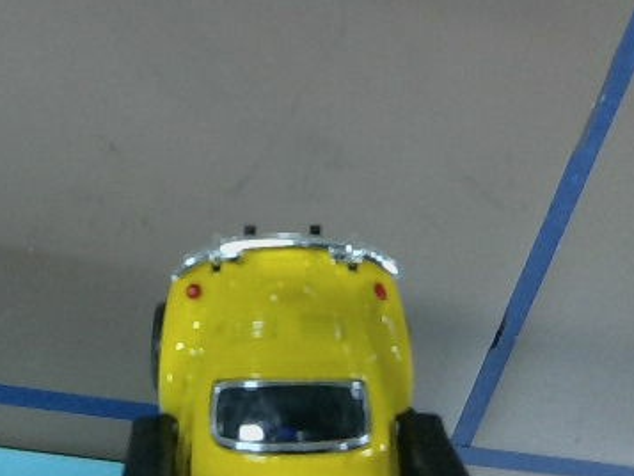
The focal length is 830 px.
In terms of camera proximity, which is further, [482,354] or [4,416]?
[482,354]

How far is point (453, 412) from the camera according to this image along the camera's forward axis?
369mm

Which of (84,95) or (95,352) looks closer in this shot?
(84,95)

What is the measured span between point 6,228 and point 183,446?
0.181 metres

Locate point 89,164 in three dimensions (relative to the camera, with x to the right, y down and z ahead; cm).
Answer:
(-8.1, -2.6, 28.7)

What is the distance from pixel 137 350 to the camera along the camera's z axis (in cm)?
32.7

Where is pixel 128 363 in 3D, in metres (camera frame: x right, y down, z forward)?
(-0.075, 0.050, 0.328)

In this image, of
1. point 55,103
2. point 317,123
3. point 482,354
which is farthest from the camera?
point 482,354

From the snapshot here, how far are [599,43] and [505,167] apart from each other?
5.5 cm

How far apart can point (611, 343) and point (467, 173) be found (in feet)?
0.352

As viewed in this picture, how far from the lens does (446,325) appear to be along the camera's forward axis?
13.68 inches

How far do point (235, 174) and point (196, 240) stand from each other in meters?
0.030

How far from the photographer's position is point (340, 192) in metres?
0.311

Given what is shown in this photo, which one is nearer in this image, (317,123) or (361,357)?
(361,357)

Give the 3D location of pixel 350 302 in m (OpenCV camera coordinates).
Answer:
(0.006, 0.011, 0.143)

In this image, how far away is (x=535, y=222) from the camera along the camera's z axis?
1.090 feet

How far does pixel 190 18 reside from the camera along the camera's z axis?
270 millimetres

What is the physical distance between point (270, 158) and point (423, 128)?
57mm

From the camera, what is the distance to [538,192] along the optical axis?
326 millimetres

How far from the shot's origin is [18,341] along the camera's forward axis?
1.033 ft

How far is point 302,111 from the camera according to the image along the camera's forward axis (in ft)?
0.961

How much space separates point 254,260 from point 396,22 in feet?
0.533

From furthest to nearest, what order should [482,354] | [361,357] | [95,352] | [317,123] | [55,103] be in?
[482,354] > [95,352] > [317,123] > [55,103] > [361,357]
